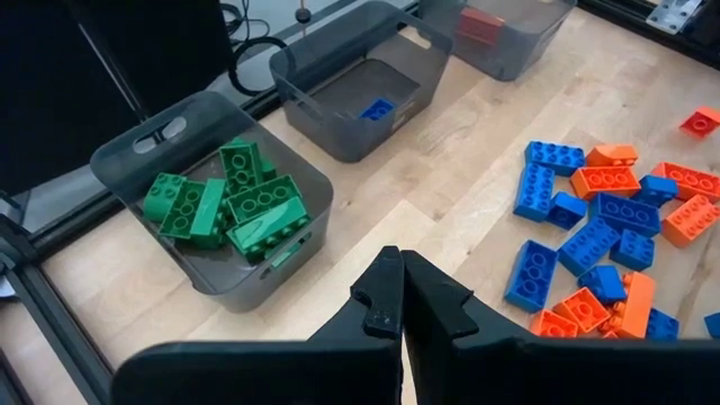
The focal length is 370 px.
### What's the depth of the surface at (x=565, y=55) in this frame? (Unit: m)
0.572 metres from the camera.

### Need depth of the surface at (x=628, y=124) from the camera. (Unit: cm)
49.8 centimetres or so.

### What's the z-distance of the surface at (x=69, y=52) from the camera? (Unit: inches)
42.5 inches from the camera.

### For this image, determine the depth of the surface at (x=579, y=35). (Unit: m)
Depth: 0.604 metres.

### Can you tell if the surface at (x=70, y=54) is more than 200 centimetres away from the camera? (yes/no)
no

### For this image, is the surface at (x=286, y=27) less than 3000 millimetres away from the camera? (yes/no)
yes

